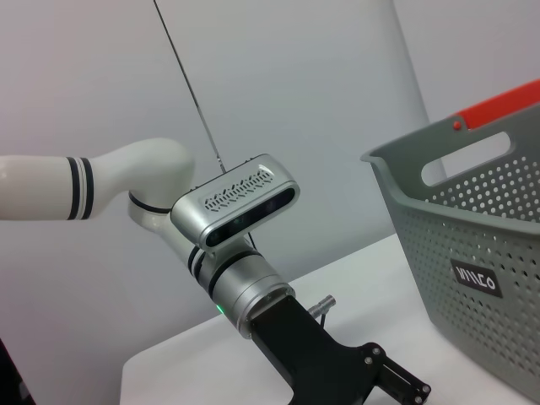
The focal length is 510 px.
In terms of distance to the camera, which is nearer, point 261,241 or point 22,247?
point 22,247

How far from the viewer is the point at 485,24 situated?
2.194 ft

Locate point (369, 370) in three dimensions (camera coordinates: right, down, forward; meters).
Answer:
(0.072, 0.128, 0.395)

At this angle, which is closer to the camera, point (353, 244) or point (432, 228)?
point (432, 228)

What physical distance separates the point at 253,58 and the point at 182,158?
1.132 feet

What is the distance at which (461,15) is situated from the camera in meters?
0.70

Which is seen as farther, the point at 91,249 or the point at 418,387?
the point at 91,249

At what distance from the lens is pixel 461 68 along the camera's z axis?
74.2 cm

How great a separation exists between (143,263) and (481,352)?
1.743 feet

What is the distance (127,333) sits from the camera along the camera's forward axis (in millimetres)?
806

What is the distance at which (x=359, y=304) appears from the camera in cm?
64.9

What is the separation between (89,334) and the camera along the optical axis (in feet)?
2.60

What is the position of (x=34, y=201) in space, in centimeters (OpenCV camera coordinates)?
(-21.2, -0.3, 45.4)

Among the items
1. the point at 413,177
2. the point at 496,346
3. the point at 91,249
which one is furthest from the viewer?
the point at 91,249

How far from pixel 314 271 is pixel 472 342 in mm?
404

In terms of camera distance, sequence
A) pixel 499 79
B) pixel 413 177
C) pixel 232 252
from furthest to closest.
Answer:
pixel 499 79 → pixel 413 177 → pixel 232 252

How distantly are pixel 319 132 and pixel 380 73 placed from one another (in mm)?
136

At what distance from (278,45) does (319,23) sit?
73 mm

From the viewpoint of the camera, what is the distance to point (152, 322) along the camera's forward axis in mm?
813

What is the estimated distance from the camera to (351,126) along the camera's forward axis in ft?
2.79

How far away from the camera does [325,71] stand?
828mm

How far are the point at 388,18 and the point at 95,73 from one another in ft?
1.52

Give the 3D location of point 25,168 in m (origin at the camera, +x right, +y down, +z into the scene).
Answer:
(-0.218, -0.032, 0.452)
